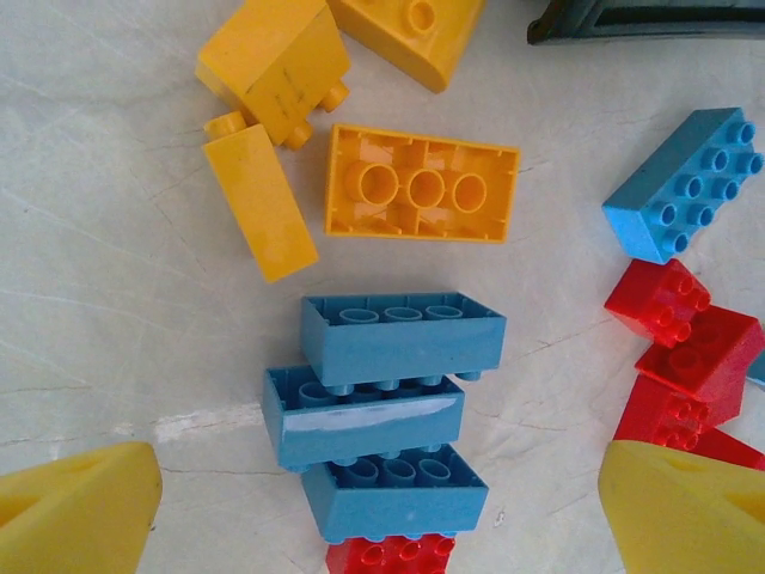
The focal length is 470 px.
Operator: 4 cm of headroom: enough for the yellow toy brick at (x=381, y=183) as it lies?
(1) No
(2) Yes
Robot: (2)
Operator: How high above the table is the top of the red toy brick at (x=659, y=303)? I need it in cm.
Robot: 2.4 cm
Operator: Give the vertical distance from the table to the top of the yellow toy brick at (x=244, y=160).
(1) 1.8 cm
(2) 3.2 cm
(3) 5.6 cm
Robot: (2)
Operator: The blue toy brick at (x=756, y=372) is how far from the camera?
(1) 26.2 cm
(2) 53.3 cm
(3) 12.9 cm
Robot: (1)
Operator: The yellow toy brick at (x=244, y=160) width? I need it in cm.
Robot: 1.6 cm
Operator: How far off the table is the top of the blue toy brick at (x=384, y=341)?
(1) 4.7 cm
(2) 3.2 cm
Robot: (2)
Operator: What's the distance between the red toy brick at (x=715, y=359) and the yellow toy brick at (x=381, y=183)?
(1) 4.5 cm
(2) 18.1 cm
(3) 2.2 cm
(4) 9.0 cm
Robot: (2)
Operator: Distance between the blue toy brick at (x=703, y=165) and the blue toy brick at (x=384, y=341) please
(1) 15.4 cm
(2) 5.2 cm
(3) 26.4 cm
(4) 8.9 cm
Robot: (1)
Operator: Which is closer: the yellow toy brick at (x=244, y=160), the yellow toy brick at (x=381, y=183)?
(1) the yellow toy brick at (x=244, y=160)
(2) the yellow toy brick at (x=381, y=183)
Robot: (1)
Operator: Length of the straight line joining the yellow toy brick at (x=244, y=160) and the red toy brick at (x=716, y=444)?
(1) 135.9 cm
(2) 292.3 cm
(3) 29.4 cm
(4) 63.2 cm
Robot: (3)
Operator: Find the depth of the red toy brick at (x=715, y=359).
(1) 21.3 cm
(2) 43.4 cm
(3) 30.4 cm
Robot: (1)
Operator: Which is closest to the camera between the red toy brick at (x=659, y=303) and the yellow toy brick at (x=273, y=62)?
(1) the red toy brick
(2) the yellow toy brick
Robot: (2)
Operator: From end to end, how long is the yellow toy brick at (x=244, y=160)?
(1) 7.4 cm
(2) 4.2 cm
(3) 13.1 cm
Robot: (2)
